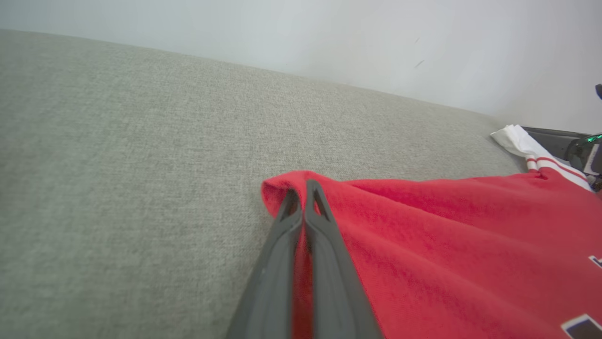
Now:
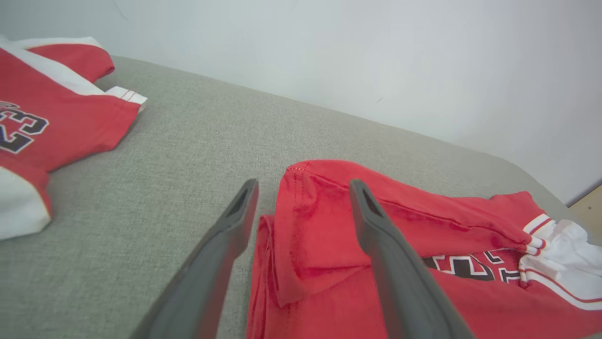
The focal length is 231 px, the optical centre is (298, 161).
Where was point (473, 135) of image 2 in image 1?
[527, 103]
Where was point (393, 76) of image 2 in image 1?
[444, 30]
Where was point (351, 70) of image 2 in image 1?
[386, 24]
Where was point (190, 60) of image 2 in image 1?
[145, 23]
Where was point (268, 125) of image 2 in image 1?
[287, 158]
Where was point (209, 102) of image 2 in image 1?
[161, 115]
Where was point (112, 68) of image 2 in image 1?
out of view
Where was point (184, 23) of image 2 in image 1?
out of view
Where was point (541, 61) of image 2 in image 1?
out of view
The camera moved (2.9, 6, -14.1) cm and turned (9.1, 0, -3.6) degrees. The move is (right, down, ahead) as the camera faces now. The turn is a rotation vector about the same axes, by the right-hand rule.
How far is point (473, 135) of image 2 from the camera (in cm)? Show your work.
Match in image 1: (527, 103)
Lens distortion: too large to triangulate
Depth ≈ 68.8 cm
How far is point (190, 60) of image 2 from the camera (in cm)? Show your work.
Match in image 1: (145, 23)
Lens distortion: small
Without the rotation = (145, 23) rotated by (-9.1, 0, 3.6) degrees = (164, 61)
Shift in x = 164 - 190 = -26 px
Pixels from centre = 164 - 298 = -134 px
Depth = (focal length · move right - pixels from centre · move ahead) / shift = (231 · 2.9 - (-134) · (-14.1)) / (-26) = (669.9 - 1889.4) / (-26) = -1219.5 / (-26) = 46.9 cm
